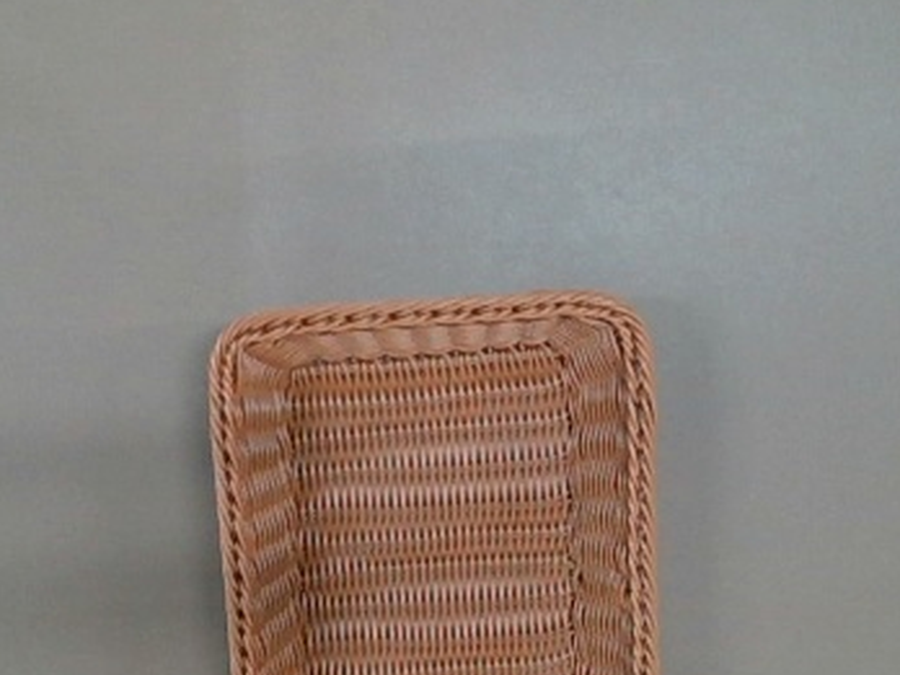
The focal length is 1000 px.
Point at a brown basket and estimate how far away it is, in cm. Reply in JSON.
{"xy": [435, 464], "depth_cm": 60.9}
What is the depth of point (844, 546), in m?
0.616
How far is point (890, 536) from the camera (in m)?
0.614
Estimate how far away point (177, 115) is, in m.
0.587
